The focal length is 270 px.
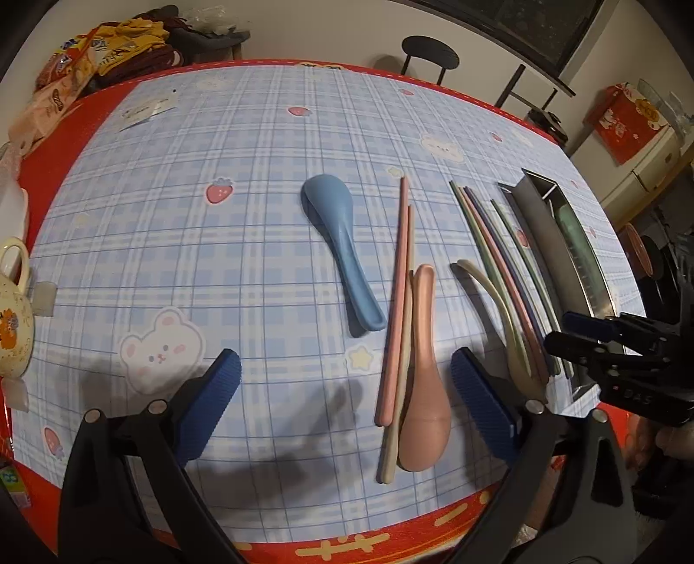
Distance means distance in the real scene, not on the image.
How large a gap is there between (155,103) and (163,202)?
0.219 metres

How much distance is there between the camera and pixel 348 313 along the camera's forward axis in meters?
0.182

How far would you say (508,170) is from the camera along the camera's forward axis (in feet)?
1.097

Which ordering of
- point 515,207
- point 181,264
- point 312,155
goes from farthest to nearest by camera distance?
point 515,207
point 312,155
point 181,264

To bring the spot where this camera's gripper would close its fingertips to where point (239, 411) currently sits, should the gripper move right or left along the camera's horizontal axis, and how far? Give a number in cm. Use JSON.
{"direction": "left", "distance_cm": 6.5}

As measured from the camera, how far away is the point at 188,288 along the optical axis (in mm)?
163

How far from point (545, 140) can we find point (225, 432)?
856 millimetres

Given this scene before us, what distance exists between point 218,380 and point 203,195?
6.73 inches

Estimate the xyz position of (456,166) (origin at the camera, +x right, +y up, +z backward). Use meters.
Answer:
(0.136, 0.140, -0.294)

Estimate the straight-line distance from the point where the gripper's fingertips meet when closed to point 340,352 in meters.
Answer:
0.040

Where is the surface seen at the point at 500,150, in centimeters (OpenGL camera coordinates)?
(26.0, 21.8, -36.2)

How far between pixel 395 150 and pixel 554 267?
0.768ft

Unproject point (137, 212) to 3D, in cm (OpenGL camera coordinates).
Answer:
(-18.5, 5.8, -17.7)

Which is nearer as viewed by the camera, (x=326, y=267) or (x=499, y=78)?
(x=326, y=267)

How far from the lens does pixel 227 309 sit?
0.164 metres

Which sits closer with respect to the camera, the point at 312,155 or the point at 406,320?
the point at 406,320

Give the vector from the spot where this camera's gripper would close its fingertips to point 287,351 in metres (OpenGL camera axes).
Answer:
(-0.037, -0.011, -0.031)

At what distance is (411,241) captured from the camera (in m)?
0.215

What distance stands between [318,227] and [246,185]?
7.7 cm

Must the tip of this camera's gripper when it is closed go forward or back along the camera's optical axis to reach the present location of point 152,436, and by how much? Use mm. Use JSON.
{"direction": "back", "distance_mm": 80}

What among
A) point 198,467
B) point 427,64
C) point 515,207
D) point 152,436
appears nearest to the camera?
point 152,436

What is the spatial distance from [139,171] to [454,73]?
1.425m

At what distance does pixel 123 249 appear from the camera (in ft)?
0.526

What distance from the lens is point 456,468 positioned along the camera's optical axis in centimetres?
14.4

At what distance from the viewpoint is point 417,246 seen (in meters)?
0.221

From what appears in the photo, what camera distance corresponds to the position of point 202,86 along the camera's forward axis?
28.3 centimetres

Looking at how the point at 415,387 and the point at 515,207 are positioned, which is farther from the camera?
the point at 515,207
